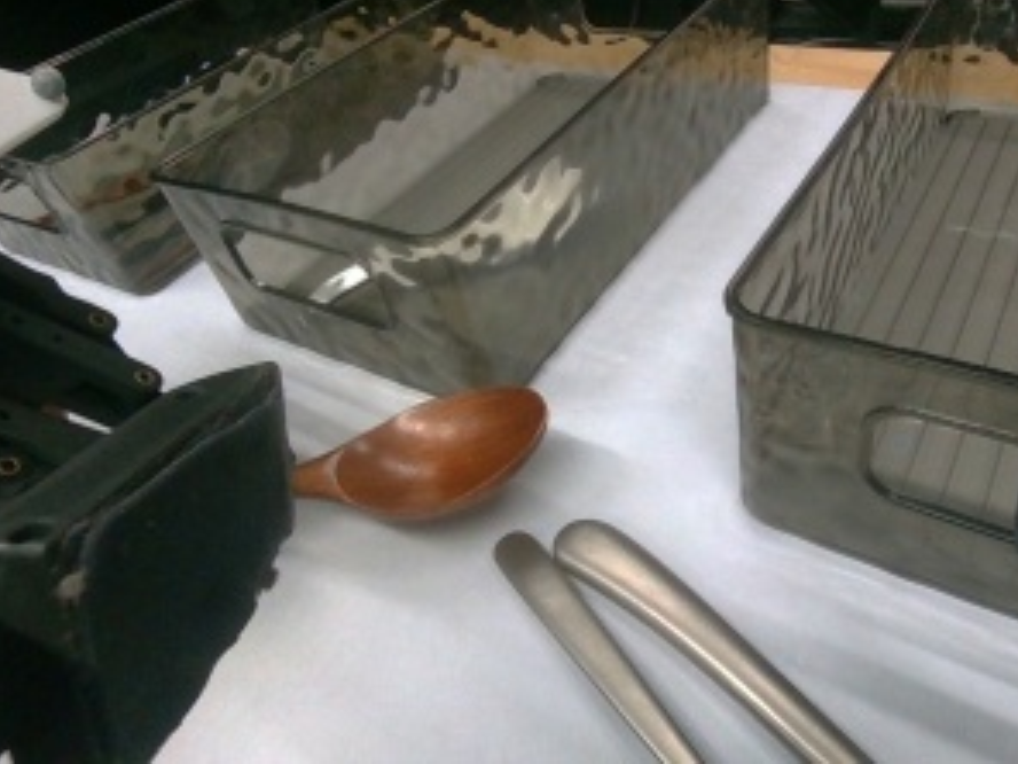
Q1. What is the real-world size of the wooden spoon at pixel (435,462) at its longest?
Options: 6.2 cm | 13.3 cm
A1. 6.2 cm

